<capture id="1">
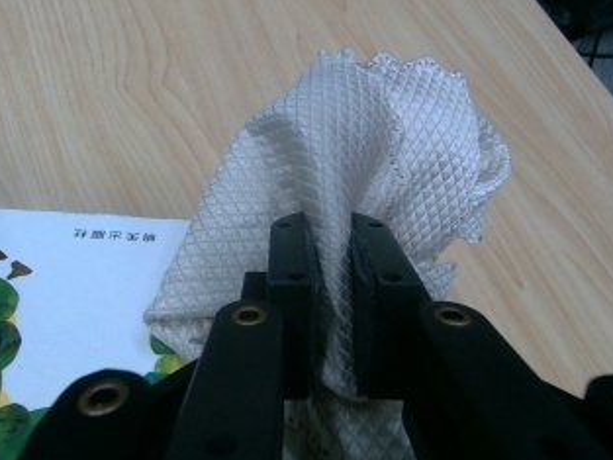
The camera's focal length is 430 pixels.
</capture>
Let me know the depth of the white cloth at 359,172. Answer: 10.6 centimeters.
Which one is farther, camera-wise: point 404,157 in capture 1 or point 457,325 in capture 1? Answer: Point 404,157 in capture 1.
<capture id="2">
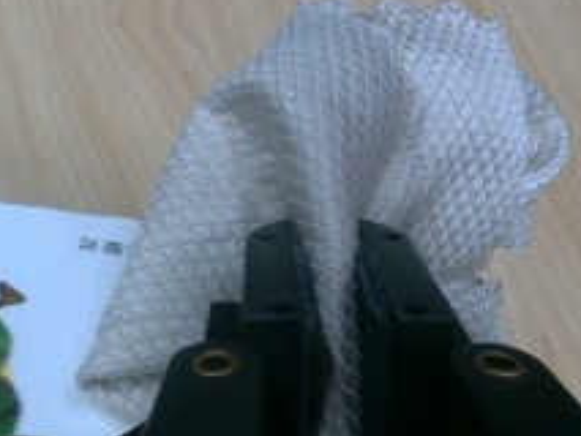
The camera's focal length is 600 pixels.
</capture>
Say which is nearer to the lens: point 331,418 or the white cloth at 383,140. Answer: Point 331,418.
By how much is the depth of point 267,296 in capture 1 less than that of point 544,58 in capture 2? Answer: 24.2 centimeters.
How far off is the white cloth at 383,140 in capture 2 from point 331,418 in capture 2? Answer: 5.2 centimeters.
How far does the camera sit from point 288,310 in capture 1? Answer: 7.5 centimeters.
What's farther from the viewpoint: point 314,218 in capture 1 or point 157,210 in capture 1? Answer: Point 157,210 in capture 1.
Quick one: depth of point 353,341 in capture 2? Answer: 9.0 centimeters.
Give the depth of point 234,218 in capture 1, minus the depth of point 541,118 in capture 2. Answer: -2.9 centimeters.
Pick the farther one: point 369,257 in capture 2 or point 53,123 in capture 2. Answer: Point 53,123 in capture 2.
